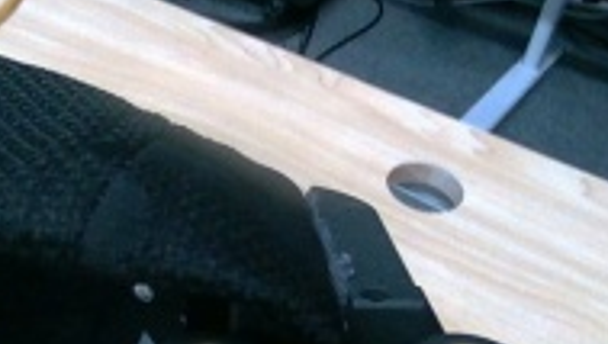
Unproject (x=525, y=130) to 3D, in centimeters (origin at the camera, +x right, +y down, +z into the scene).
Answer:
(49.4, -9.1, 164.9)

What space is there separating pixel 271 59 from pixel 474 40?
4.875 ft

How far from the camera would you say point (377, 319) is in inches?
3.21

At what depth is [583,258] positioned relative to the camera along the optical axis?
0.437 metres

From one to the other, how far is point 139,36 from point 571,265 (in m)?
0.368

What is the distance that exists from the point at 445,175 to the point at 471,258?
0.251 ft

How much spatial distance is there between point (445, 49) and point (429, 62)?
0.279ft

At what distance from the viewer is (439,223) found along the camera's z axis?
0.444 meters

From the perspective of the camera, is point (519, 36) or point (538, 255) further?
point (519, 36)

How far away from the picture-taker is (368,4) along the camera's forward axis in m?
2.061

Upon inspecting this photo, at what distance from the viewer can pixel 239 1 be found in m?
1.879

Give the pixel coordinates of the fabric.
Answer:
(33, 191)

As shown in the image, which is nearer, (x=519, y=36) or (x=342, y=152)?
(x=342, y=152)

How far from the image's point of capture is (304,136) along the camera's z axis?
1.635 ft

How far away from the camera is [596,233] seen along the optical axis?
0.456 m

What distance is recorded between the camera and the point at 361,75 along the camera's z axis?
1.770m

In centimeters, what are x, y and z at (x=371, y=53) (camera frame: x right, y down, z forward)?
(16.8, -30.4, 185.6)

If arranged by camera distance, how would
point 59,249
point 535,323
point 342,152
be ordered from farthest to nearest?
1. point 342,152
2. point 535,323
3. point 59,249
